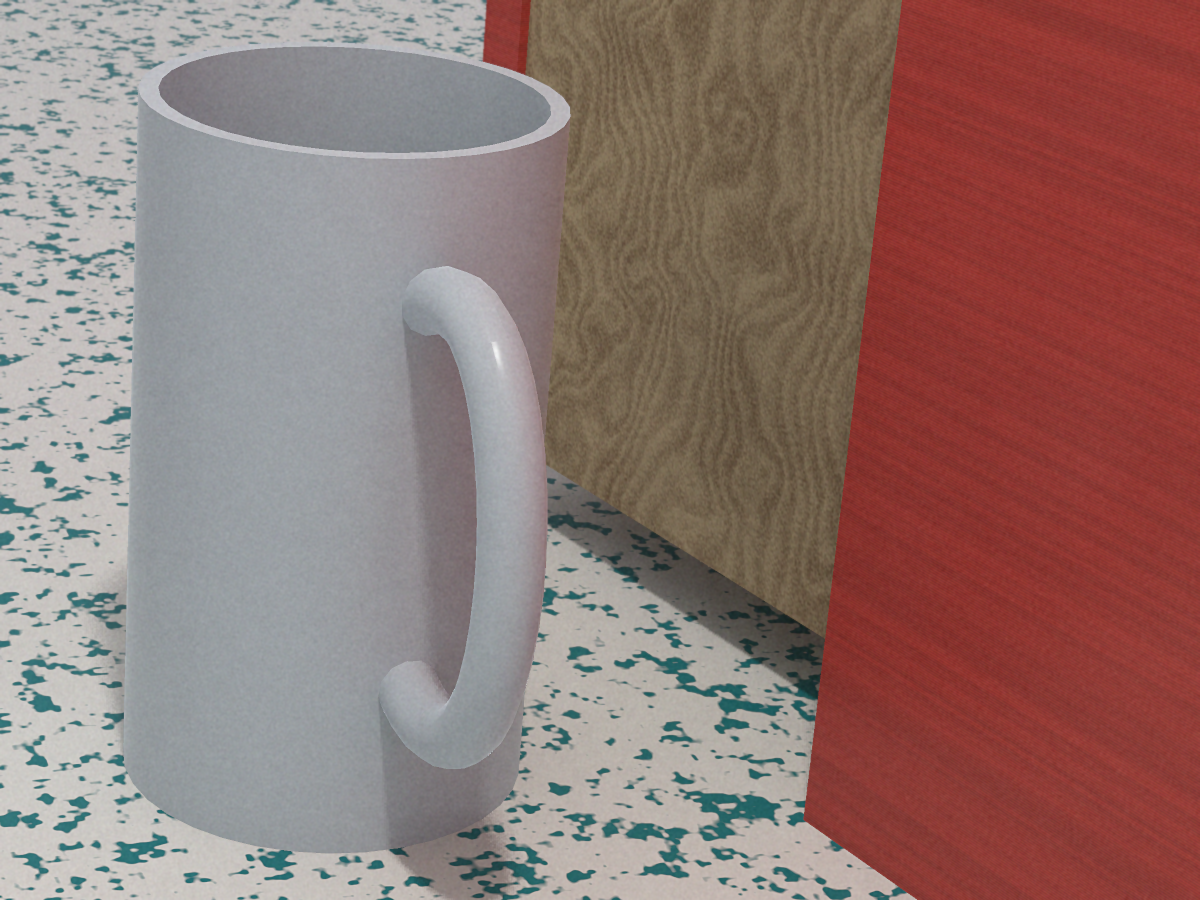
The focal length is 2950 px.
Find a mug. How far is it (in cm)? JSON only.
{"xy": [338, 438], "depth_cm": 43.7}
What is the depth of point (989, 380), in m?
0.43
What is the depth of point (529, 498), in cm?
41.0
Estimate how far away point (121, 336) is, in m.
0.67
